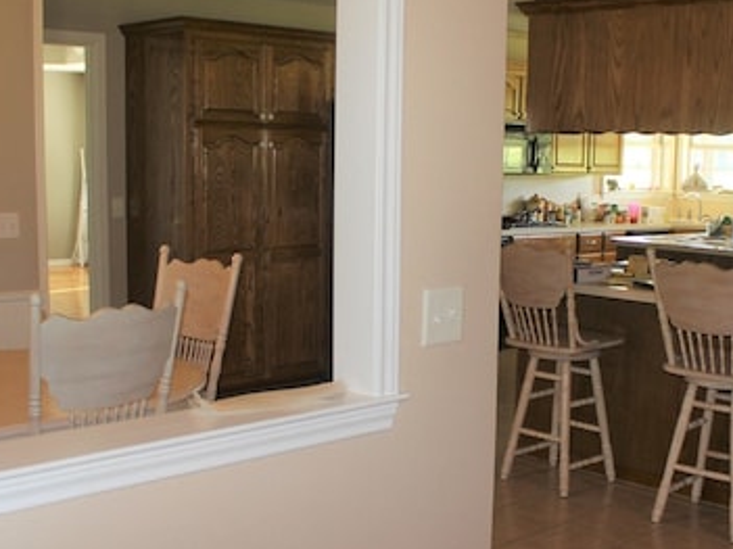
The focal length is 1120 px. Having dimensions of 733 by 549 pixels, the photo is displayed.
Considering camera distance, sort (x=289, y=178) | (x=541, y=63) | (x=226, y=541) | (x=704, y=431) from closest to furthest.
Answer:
(x=226, y=541) < (x=704, y=431) < (x=541, y=63) < (x=289, y=178)

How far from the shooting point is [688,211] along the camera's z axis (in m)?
10.2

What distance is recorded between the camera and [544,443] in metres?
5.39

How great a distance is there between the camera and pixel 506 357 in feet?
26.4

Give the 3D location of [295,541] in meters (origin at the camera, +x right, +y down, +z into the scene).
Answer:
(-0.14, 0.54, 2.26)

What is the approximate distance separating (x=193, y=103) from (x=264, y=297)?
1.19m

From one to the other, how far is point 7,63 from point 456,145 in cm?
318

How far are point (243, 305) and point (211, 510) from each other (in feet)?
14.5

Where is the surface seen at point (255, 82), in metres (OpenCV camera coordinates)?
(-0.63, -1.10, 6.50)

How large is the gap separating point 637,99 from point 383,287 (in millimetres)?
3260

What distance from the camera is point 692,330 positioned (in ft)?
14.0

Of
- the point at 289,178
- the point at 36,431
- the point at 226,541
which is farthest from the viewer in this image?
the point at 289,178

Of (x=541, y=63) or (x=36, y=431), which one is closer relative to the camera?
(x=36, y=431)

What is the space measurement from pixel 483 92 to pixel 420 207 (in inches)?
12.6

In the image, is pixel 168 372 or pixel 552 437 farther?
pixel 552 437

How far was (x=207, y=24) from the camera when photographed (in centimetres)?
624

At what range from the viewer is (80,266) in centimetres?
1202

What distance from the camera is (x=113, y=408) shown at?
286 cm

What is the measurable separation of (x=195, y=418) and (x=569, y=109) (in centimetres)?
377

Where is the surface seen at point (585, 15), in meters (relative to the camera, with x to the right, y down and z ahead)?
(1.07, -1.26, 5.40)

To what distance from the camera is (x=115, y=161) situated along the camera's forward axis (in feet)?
22.1

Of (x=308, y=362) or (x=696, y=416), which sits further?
(x=308, y=362)

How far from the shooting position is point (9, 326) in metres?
5.12
